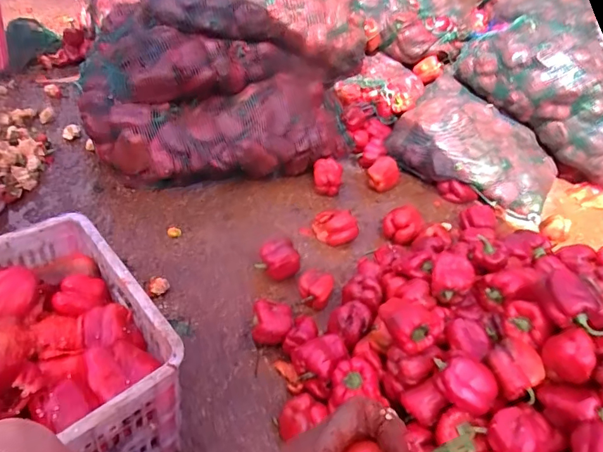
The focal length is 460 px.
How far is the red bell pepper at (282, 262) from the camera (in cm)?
108.4
